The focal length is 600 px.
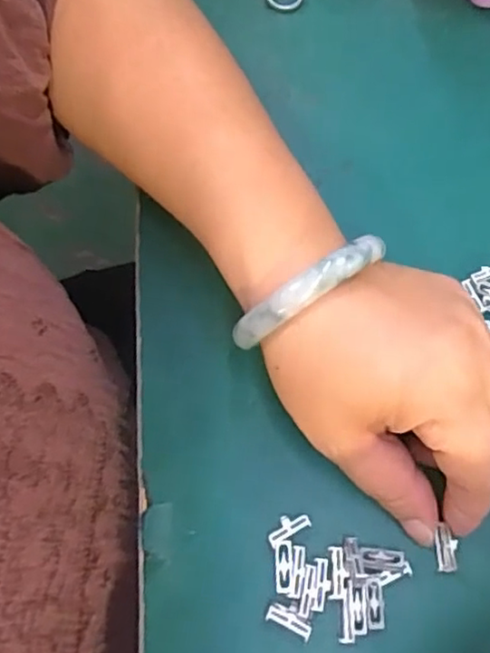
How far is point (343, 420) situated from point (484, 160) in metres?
0.173

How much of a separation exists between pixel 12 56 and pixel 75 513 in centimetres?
17.3

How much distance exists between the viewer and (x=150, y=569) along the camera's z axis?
24.5cm

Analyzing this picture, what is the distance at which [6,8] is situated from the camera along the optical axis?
0.729ft

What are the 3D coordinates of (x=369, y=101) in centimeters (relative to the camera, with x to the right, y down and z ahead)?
(6.9, -12.6, 31.0)

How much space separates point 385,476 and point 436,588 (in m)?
0.050

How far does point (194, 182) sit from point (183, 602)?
152 millimetres

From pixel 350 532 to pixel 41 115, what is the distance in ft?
0.688

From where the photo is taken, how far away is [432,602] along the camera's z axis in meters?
0.235

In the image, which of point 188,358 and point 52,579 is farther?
point 188,358

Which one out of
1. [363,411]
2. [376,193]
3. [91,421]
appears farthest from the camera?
[376,193]

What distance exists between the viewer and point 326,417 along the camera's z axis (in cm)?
21.4

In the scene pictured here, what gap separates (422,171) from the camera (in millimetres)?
297

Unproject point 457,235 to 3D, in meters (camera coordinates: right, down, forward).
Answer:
(0.107, -0.046, 0.287)

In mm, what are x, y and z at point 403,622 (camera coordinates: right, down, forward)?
(58, 102, 233)

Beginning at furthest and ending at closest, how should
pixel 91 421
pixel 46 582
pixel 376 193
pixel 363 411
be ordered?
pixel 376 193 > pixel 91 421 > pixel 46 582 > pixel 363 411

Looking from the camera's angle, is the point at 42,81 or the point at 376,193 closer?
the point at 42,81

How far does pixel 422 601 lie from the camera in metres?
0.235

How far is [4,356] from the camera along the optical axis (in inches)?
8.68

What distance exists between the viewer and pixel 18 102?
0.241 meters

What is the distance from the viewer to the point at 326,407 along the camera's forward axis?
212 millimetres

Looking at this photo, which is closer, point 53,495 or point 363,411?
point 363,411

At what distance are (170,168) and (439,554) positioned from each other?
0.587ft
